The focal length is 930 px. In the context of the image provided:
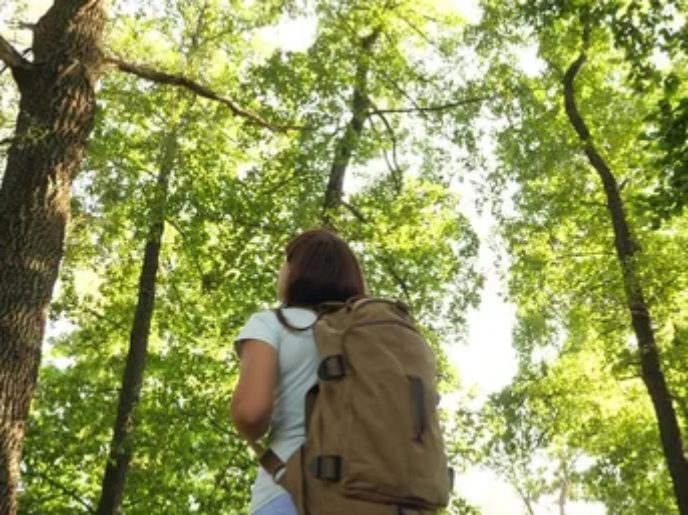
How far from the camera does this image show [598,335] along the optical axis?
15.3 meters

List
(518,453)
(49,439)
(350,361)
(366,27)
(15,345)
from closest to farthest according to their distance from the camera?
1. (350,361)
2. (15,345)
3. (49,439)
4. (366,27)
5. (518,453)

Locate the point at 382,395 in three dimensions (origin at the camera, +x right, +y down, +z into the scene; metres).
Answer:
(0.08, 0.31, 2.06)

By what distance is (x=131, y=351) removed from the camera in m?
12.8

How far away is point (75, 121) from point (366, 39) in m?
10.3

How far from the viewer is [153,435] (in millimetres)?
12081

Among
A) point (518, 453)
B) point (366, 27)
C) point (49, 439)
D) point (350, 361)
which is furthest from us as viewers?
point (518, 453)

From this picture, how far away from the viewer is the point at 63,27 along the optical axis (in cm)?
581

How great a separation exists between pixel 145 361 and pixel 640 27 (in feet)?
29.8

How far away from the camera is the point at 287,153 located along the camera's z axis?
13.3m

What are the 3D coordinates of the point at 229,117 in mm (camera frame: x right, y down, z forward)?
(-1653, -2032, 13427)

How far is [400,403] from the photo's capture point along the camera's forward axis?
2.06 m

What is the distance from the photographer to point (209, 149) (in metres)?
13.4

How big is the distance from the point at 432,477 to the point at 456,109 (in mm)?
12470

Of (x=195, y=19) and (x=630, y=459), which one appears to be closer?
(x=195, y=19)

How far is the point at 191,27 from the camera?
1427 cm

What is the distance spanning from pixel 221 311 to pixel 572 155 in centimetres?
617

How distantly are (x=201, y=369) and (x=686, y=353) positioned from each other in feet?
23.7

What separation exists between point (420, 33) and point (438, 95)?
176 centimetres

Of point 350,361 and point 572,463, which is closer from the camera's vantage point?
point 350,361

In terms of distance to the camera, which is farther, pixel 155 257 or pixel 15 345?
pixel 155 257

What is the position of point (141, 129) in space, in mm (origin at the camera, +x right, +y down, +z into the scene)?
(-3103, -1967, 14240)

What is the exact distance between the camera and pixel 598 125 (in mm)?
15191
